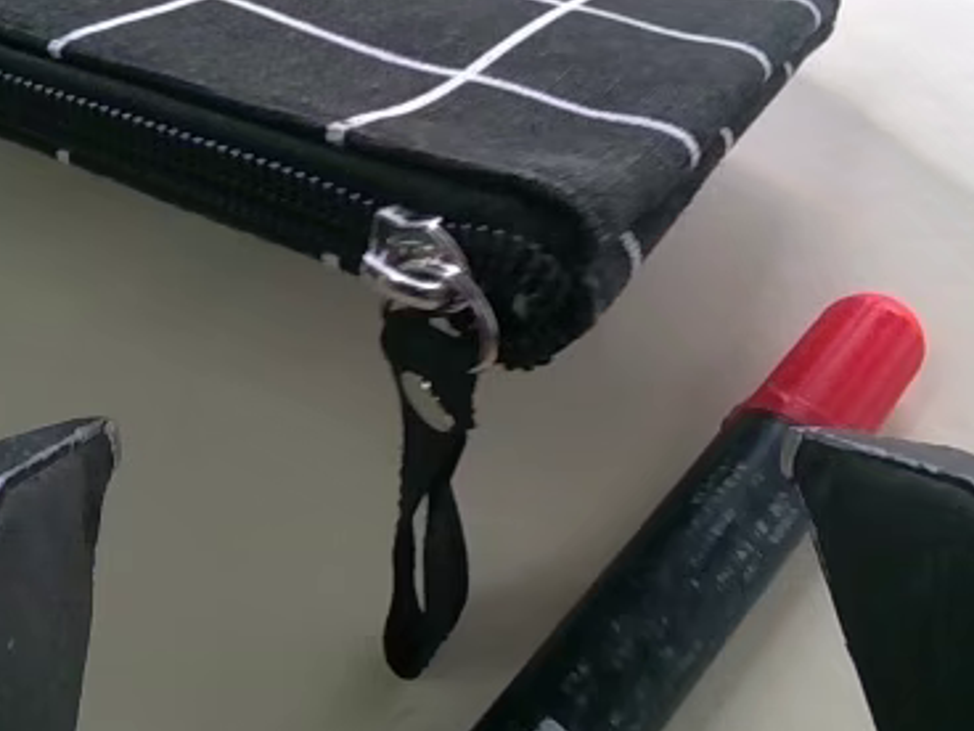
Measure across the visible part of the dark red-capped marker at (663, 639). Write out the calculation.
Actual span ≈ 1.7 cm
Opposite edges: (597, 584), (703, 672)
Span in the image = √((703 - 597)² + (672 - 584)²) = 138 px
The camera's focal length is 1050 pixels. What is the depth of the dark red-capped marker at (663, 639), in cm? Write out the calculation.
Depth = focal length · actual span / span in the image = 1050 · 1.7 / 138 = 12.9 cm
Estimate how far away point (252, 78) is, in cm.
12.4
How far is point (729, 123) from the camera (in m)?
0.136
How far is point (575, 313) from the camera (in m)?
0.101
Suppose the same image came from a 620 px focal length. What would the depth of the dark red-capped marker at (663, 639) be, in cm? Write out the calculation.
Depth = focal length · actual span / span in the image = 620 · 1.7 / 138 = 7.6 cm
